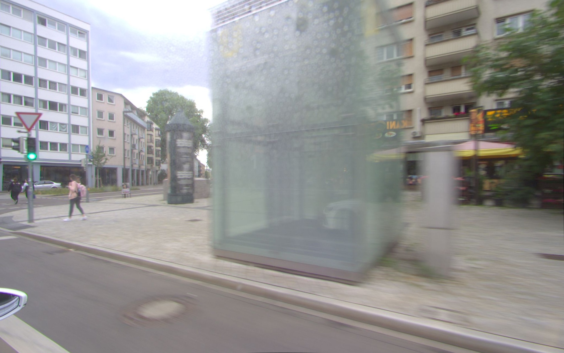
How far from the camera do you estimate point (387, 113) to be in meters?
5.17

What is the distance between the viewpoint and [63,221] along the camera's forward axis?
35.2 ft

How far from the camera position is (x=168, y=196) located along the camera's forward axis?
54.6ft

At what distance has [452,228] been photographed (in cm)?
407

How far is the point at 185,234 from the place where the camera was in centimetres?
777

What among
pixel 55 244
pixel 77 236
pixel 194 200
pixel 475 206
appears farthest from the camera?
pixel 194 200

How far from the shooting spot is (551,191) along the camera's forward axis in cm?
1164

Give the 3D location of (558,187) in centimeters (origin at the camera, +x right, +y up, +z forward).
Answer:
(1096, -20, 1146)

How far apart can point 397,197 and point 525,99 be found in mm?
6325

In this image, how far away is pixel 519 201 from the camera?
12.1 metres

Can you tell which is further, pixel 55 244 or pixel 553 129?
pixel 553 129

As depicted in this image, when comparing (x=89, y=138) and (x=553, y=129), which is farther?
(x=89, y=138)

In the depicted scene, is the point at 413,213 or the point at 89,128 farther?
the point at 89,128

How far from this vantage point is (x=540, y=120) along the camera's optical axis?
31.2 feet

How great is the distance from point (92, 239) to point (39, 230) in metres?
2.80

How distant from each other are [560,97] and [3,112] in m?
53.4

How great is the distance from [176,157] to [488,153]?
1653cm

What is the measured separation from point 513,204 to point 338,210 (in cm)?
1257

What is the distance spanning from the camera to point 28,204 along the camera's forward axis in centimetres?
1838

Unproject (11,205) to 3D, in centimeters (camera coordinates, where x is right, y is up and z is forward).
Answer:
(-1686, -140, 1798)

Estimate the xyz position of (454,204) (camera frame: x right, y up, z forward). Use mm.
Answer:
(2339, -288, 3920)

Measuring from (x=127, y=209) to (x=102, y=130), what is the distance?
45.7m

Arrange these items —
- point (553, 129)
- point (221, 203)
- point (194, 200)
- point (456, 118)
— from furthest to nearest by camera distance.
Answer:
point (456, 118) > point (194, 200) > point (553, 129) > point (221, 203)
